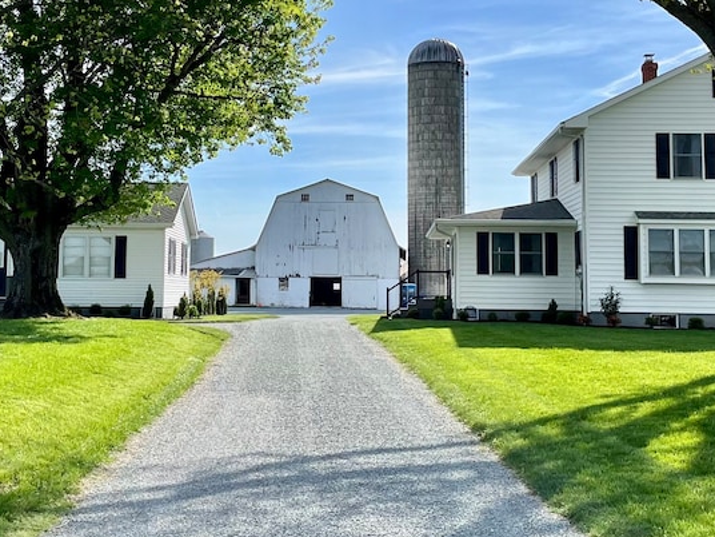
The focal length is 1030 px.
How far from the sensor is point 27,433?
9.42 m

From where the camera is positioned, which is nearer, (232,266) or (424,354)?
(424,354)

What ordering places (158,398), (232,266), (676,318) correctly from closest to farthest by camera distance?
(158,398) → (676,318) → (232,266)

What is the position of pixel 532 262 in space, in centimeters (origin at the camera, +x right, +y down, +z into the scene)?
(501, -23, 2995)

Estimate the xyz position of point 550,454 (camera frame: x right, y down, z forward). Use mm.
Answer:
(1635, 1563, 9108)

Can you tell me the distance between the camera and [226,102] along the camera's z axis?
73.0ft

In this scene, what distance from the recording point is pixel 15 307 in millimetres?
24703

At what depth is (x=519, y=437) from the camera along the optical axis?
32.9 ft

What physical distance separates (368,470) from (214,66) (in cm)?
1494

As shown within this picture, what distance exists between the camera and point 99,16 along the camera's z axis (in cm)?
1897

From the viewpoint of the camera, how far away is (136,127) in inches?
799

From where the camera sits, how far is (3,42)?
1834 centimetres

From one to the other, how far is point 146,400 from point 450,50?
26.8 metres

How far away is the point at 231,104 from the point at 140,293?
11876mm

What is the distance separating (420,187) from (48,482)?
97.3 feet

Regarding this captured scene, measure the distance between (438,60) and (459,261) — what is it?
9.81 meters

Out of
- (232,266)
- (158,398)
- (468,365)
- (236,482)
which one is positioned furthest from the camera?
(232,266)

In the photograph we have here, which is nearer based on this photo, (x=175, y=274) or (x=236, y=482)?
(x=236, y=482)

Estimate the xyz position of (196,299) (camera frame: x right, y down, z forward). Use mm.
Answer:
(-5680, 1055, 36294)

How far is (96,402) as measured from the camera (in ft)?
38.2

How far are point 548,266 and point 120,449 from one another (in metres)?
21.9

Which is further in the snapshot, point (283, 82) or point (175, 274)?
point (175, 274)

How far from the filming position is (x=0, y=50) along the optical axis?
18.7 metres
